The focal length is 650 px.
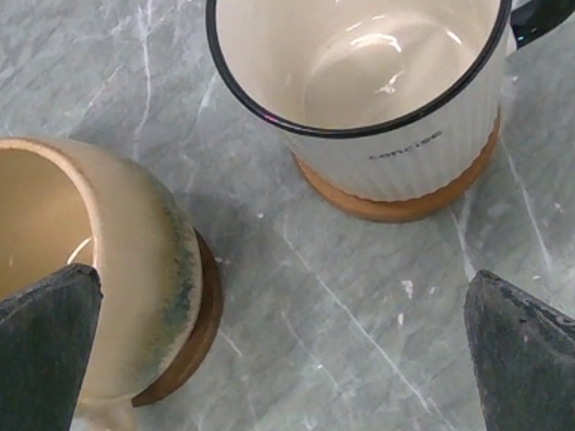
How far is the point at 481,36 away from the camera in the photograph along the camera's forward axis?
8.02 inches

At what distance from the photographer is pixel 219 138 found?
0.302m

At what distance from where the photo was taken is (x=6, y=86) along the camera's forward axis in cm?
34.2

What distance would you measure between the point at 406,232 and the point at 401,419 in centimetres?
7.5

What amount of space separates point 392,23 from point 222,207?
0.365 feet

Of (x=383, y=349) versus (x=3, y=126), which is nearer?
(x=383, y=349)

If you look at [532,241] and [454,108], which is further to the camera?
[532,241]

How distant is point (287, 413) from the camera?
0.878 ft

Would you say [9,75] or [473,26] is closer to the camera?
[473,26]

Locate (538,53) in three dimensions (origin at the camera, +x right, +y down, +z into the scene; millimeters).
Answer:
(106, -69, 270)

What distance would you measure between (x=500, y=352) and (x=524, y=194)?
6.02 inches

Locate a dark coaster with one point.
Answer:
(206, 316)

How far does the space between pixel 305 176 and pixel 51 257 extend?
0.374 feet

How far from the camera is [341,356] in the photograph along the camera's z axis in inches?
10.48

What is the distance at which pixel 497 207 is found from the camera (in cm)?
26.1

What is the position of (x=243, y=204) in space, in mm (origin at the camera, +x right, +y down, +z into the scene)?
(-19, -5, 292)

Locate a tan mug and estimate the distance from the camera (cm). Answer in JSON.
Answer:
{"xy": [30, 244], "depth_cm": 26.9}

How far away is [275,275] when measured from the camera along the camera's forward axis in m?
0.281

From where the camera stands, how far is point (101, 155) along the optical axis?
227 mm
